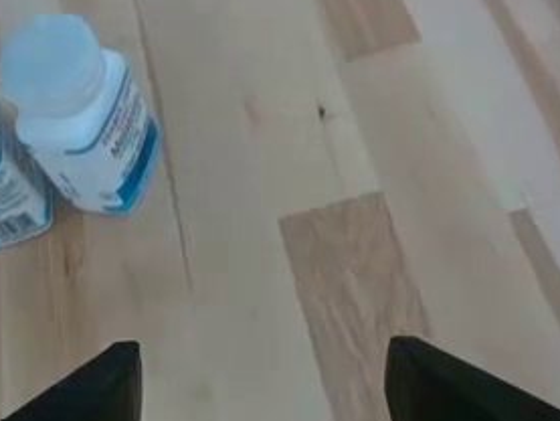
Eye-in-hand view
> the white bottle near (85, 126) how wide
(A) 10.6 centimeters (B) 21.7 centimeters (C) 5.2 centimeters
C
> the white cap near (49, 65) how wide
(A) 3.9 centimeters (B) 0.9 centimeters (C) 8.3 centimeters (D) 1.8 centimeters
A
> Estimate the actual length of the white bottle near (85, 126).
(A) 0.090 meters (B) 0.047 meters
A
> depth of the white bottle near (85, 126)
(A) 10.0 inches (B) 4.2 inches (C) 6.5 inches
A
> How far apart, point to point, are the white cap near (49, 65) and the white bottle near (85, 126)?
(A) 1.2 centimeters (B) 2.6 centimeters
B
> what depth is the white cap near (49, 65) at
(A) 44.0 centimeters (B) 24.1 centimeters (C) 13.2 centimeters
B
